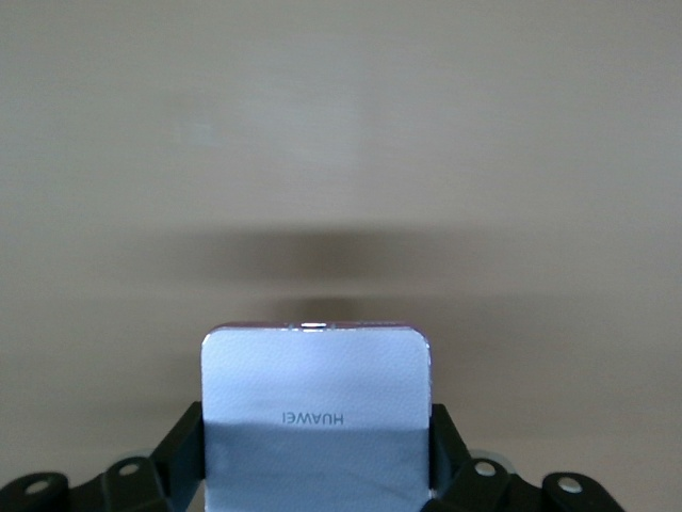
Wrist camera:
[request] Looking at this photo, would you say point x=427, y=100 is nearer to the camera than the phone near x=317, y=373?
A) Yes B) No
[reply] B
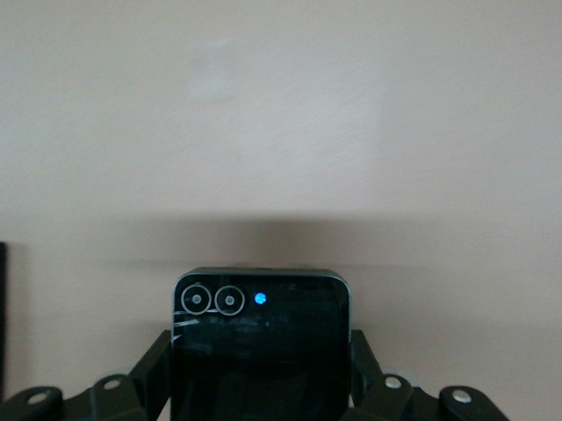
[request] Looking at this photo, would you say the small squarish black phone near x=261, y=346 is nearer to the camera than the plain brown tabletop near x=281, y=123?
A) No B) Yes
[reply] B
